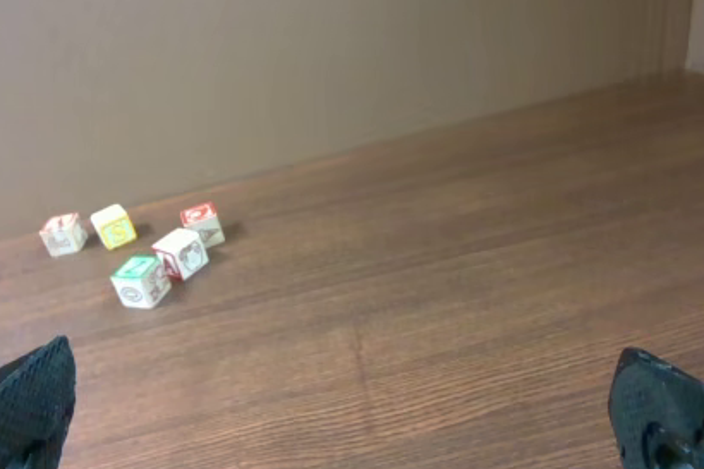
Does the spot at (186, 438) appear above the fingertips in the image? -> no
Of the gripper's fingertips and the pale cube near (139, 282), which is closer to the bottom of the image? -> the gripper's fingertips
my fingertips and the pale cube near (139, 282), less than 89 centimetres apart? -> yes
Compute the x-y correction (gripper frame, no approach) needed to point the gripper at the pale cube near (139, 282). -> left: 16.0 centimetres; down: 18.7 centimetres
